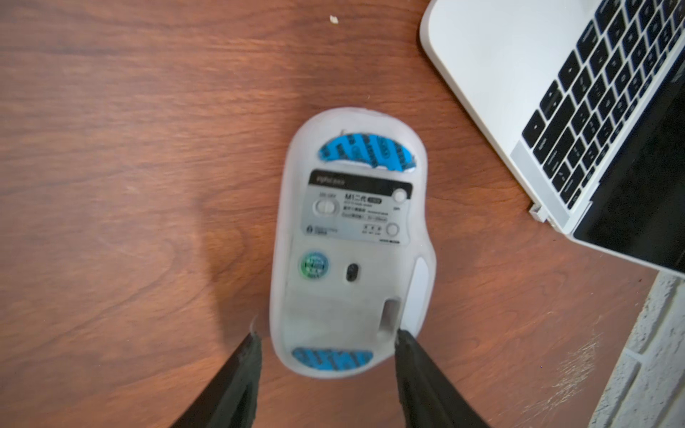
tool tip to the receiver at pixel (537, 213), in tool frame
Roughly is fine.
right by 16 cm, then up by 0 cm, then forward by 10 cm
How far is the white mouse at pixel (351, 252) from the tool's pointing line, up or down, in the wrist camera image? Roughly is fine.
up by 3 cm
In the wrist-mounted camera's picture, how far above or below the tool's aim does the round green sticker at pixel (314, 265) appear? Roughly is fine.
up by 3 cm
